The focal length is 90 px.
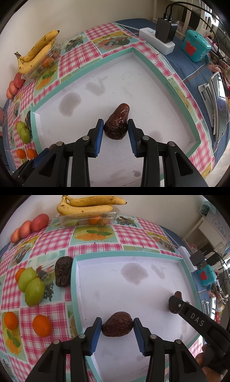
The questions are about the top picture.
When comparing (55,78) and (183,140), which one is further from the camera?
(55,78)

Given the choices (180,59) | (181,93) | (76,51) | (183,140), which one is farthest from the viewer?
(76,51)

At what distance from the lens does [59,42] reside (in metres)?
0.28

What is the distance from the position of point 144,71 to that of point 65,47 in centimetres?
30.8

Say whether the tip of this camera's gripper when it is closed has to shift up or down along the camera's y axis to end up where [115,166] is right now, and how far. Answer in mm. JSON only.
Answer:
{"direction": "down", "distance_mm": 75}

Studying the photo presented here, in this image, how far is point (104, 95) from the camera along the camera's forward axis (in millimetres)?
161

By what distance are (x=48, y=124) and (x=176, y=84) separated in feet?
0.98

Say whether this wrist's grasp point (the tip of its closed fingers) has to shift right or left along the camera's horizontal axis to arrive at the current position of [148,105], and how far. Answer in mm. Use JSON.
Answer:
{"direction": "right", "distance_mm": 57}

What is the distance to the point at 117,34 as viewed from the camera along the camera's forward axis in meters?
0.24

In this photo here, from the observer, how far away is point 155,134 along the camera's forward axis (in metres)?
0.13

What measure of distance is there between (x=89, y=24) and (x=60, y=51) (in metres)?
0.18

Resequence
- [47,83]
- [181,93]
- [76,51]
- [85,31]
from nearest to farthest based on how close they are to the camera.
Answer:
[181,93] → [47,83] → [76,51] → [85,31]

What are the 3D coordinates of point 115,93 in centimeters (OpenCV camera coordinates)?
(0.1, -1.0, 16.0)

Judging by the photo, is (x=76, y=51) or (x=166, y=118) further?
(x=76, y=51)

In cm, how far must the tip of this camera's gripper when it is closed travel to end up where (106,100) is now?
4.6

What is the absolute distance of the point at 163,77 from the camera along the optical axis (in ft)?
0.43

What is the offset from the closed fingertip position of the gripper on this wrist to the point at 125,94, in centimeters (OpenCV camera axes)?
(1.8, -4.4, 2.7)

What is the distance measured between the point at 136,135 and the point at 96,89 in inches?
4.62

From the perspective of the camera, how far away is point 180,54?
0.605 feet

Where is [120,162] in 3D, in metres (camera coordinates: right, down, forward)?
(0.010, 0.105, 0.117)

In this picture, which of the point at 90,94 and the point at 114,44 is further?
the point at 114,44

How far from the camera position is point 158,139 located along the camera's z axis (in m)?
0.12

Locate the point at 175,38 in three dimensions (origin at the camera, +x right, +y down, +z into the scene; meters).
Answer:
(0.239, -0.234, 0.221)

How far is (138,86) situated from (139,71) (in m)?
0.03

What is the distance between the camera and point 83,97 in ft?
0.55

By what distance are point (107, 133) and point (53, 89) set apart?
0.458ft

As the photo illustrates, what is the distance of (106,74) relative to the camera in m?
0.18
